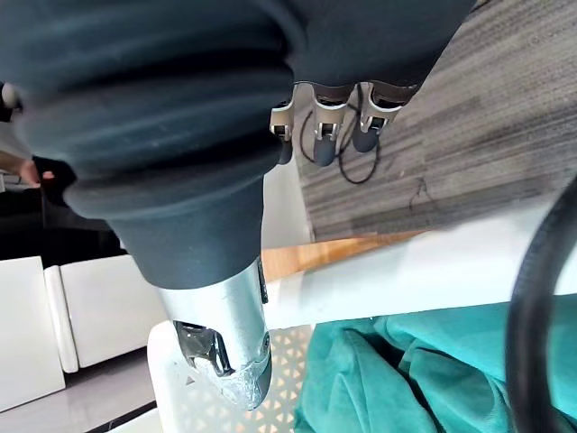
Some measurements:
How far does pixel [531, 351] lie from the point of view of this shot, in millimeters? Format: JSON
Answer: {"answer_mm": 65}
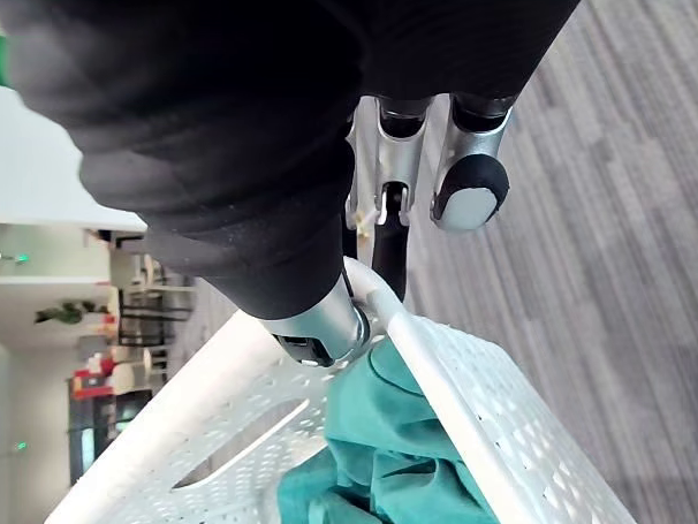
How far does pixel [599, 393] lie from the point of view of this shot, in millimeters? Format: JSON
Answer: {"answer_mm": 649}
